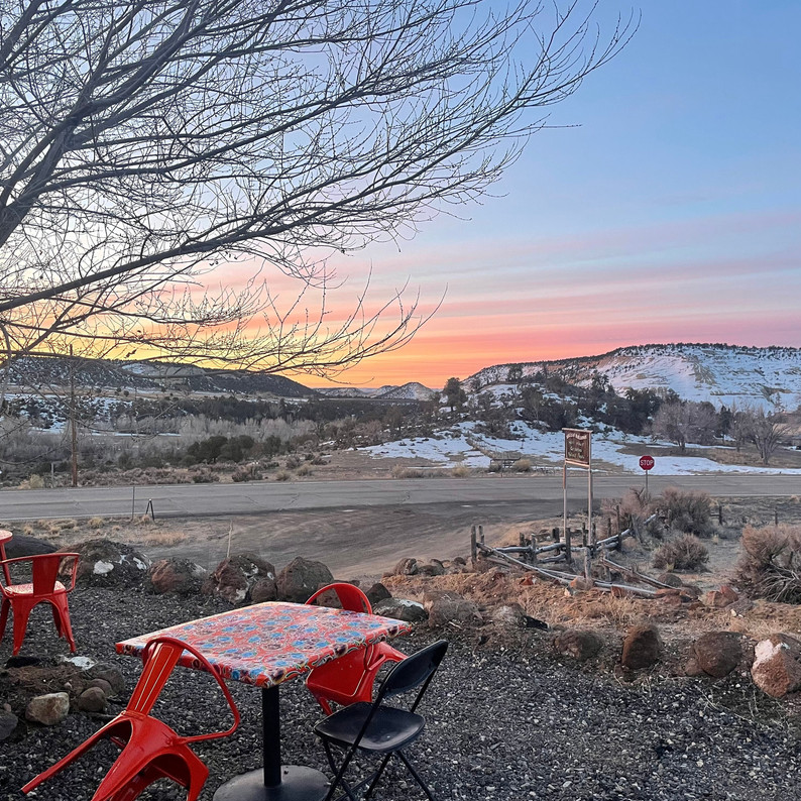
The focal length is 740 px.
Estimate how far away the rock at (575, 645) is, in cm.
564.8
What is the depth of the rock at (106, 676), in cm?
448.4
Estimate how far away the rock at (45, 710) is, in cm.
388.3
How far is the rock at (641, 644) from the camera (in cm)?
534.4
